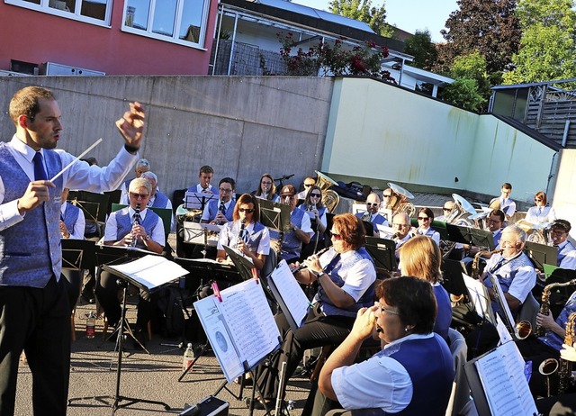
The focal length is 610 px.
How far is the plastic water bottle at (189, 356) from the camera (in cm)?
555.9
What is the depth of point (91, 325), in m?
6.211
